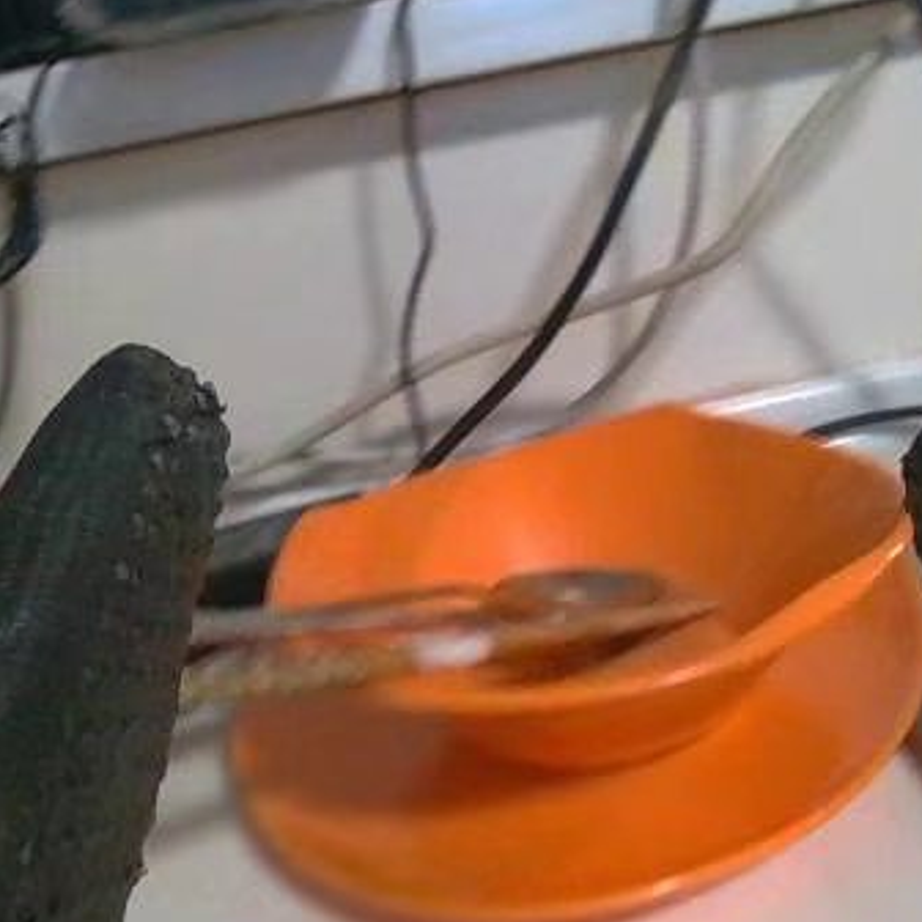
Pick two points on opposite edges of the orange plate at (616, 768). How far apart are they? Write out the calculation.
Physical size ≈ 17.9 cm
Edges: (268, 846), (921, 700)
Apparent size = √((921 − 268)² + (846 − 700)²) = 669 px
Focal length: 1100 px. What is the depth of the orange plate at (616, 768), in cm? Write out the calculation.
Distance = focal length × physical size ÷ apparent size = 1100 × 17.9 ÷ 669 = 29.4 cm
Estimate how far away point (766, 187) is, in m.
0.442
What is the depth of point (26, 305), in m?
0.481
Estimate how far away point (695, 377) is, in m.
0.513
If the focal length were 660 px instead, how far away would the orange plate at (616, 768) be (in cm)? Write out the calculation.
Distance = focal length × physical size ÷ apparent size = 660 × 17.9 ÷ 669 = 17.7 cm
